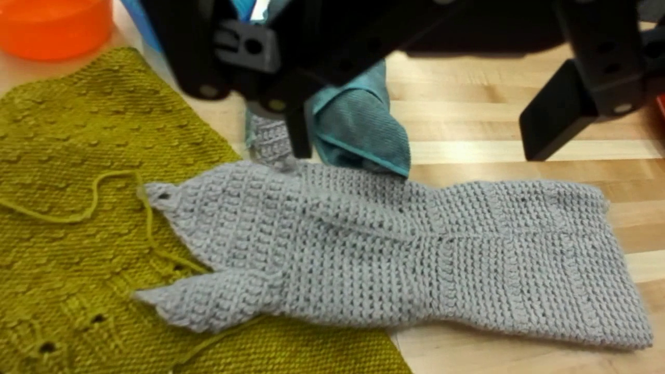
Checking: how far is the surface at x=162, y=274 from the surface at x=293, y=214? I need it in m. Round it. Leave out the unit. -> 0.08
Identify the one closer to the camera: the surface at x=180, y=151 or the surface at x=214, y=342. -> surface at x=214, y=342
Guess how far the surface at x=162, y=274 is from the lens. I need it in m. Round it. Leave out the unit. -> 0.21
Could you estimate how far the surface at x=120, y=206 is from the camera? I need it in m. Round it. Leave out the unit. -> 0.22
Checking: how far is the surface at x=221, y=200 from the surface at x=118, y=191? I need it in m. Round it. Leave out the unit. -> 0.06
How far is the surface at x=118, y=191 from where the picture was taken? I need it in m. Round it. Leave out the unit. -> 0.22
